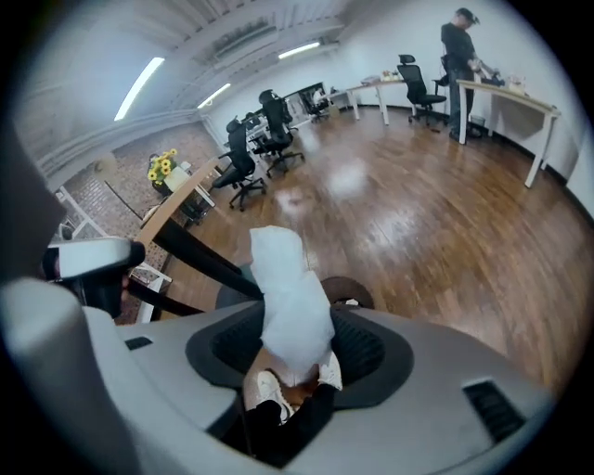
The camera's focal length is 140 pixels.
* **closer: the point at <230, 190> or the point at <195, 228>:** the point at <195, 228>
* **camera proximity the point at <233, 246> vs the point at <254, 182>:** the point at <233, 246>
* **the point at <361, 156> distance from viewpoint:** 1.40 m
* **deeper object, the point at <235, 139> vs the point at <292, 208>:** the point at <235, 139>
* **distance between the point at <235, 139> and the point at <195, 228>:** 1.79 m
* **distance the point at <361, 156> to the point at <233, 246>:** 1.72 m
